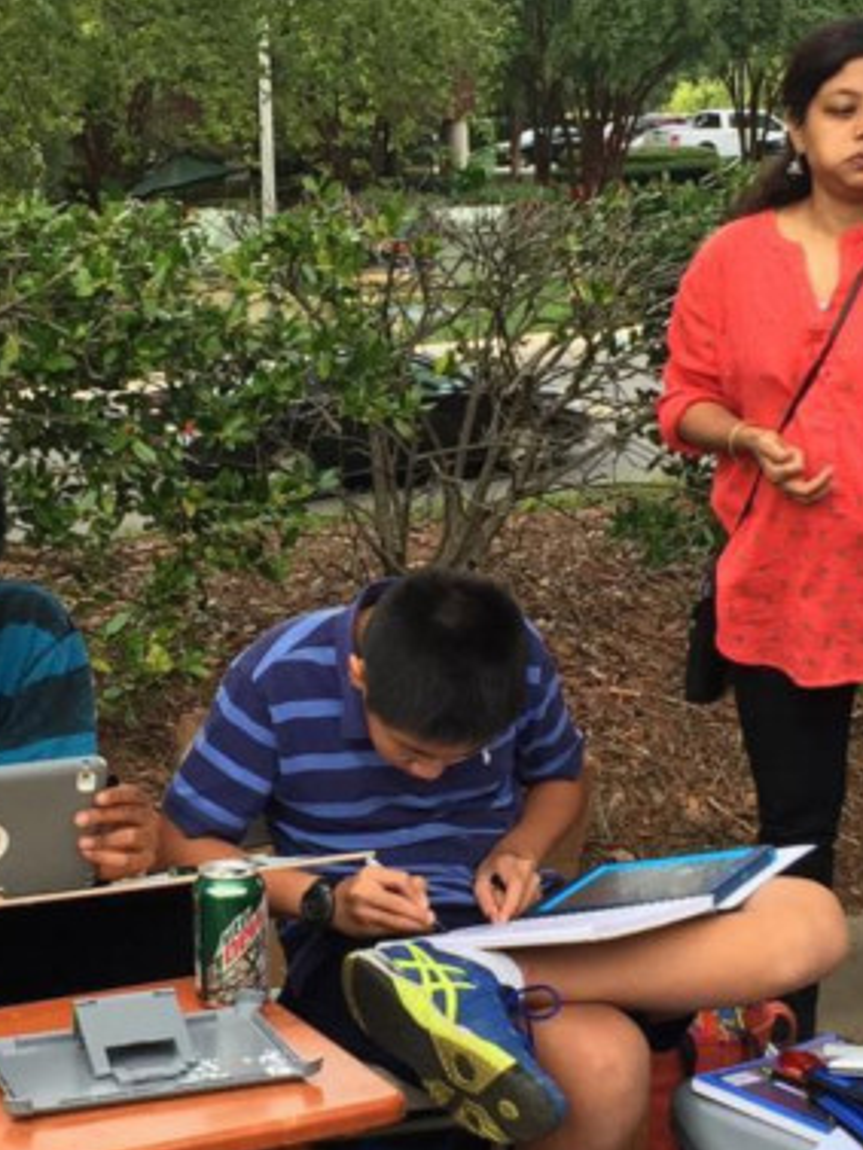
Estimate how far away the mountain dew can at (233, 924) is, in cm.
263.1
